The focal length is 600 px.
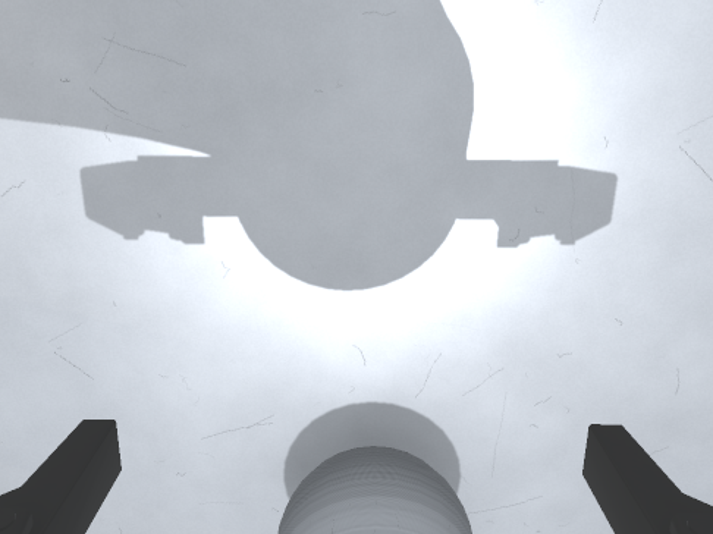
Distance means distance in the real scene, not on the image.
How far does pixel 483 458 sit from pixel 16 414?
0.582 ft

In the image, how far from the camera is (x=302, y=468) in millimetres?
238

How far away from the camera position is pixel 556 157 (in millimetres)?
192

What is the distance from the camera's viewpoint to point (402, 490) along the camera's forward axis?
0.191m

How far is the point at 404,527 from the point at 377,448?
34 mm

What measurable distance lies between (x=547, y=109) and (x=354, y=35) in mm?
64

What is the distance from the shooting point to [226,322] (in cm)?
21.4

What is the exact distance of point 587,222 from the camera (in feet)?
0.655

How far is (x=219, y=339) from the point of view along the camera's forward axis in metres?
0.217

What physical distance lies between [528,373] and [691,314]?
0.196 feet

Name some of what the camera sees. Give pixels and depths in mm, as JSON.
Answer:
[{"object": "ball", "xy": [374, 525], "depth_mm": 182}]

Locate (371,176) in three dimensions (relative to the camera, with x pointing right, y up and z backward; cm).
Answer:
(0.5, 2.9, -19.4)

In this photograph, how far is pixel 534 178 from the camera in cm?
19.4

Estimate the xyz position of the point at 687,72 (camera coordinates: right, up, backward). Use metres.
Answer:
(0.101, 0.060, -0.182)

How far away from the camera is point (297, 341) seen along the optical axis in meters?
0.217
